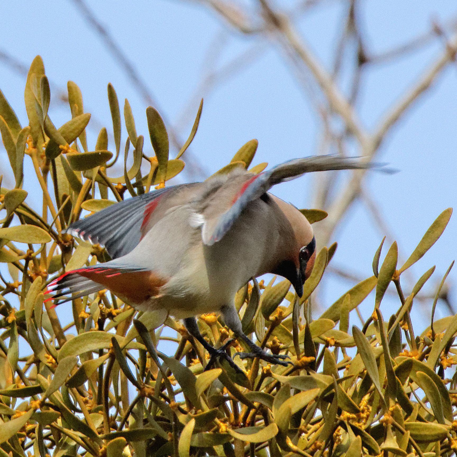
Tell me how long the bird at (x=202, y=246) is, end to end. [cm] 17.5
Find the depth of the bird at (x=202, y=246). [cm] 54.6
